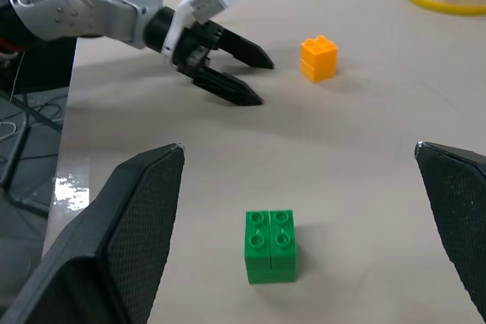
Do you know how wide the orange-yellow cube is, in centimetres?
3.9 centimeters
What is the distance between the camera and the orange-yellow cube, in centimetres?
35.4 centimeters
